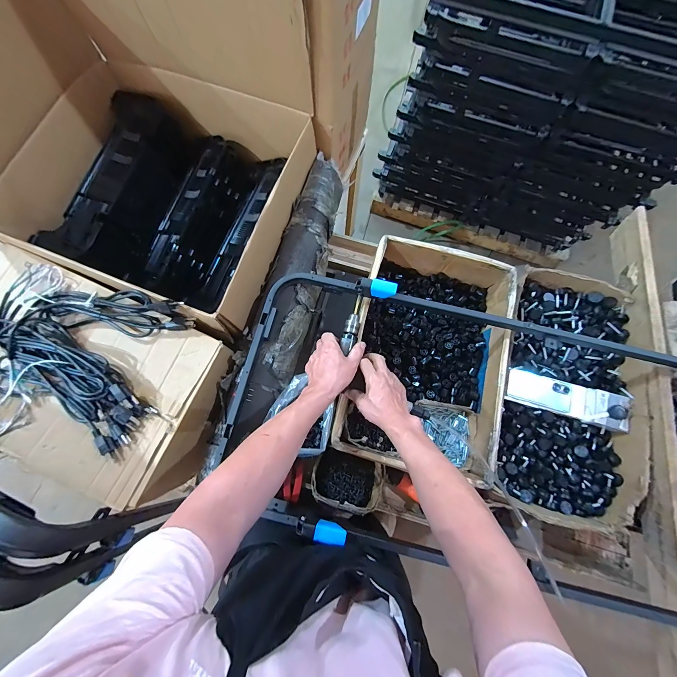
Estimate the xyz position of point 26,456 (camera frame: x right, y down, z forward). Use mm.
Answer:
(-577, 219, 552)

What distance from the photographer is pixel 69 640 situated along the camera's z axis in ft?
0.72

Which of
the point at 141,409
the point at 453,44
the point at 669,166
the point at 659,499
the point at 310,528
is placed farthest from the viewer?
the point at 669,166

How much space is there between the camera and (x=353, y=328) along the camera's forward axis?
2.123 feet

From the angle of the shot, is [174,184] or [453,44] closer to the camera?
[174,184]

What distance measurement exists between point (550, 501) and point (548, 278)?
571 millimetres

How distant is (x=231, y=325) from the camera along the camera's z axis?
63.8cm

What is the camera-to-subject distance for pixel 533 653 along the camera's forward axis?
0.26m

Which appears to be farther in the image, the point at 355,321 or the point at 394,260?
the point at 394,260

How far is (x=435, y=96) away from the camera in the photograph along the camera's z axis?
1078mm

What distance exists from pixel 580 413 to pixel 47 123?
1.44 metres

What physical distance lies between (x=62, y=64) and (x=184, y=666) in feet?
3.74

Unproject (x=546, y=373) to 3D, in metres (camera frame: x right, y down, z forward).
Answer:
(0.564, 0.094, 0.811)

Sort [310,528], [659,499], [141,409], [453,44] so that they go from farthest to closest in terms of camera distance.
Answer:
[453,44] > [659,499] > [141,409] > [310,528]

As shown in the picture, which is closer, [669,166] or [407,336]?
[407,336]

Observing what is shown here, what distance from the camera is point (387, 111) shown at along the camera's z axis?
80.35 inches

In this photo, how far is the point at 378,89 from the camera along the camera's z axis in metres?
1.99

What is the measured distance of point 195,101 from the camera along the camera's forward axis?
2.578 ft

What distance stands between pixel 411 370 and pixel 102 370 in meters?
0.67

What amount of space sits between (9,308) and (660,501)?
1.41 m

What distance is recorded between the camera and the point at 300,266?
71.0cm

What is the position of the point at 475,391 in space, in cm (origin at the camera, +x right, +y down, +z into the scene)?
(34.7, 13.3, 75.4)

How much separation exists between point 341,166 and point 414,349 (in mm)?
615
